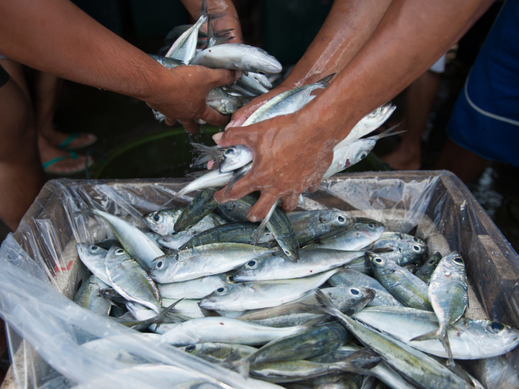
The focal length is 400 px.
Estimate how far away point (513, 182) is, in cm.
111.2
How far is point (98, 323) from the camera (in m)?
0.402
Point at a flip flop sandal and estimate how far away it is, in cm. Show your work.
Pixel: (61, 159)
Endpoints: (41, 165), (93, 162)
Apparent size = sqrt((93 - 41)^2 + (165 - 162)^2) = 52 px
Real size: about 14.4 cm
Depth = focal length * real size / apparent size = 400 * 14.4 / 52 = 110.8 cm
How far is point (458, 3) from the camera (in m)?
0.357
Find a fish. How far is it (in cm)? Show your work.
Pixel: (226, 331)
Endpoints: (156, 341), (321, 318)
Apparent size = sqrt((321 - 156)^2 + (341 - 318)^2) = 167 px
Real size: about 18.4 cm
Depth = focal length * real size / apparent size = 400 * 18.4 / 167 = 44.1 cm
